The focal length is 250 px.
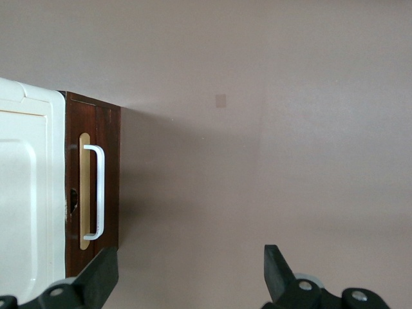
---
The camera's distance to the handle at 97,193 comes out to 43.9 cm.
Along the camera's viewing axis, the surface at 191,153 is 57.3 cm out.
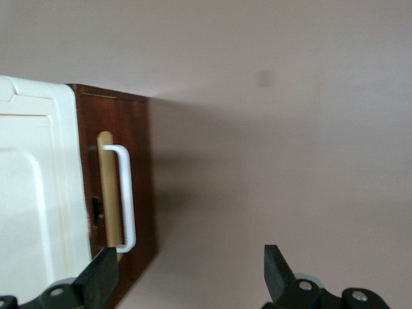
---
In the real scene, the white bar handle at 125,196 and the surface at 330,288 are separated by 42.7 cm, point to point.
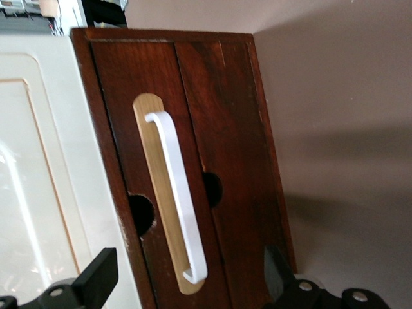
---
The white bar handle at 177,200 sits 22.0 cm from the camera.
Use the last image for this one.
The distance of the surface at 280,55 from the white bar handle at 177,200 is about 19.7 cm.
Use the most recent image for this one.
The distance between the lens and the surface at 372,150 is 22.3 cm.
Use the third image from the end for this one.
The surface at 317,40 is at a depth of 53.1 cm.
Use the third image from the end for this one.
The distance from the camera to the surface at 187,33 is 54.6 cm.
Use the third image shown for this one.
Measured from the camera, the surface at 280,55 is 28.1 cm away.
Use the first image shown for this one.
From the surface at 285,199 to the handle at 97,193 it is 39.5 cm.
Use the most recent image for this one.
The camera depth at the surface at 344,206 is 26.0 cm.
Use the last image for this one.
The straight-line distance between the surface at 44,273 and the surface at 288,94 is 28.9 cm.
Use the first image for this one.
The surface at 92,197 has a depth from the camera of 46.4 cm.
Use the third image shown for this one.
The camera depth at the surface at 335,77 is 23.4 cm.
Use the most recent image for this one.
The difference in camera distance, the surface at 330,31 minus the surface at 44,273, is 3.3 cm.
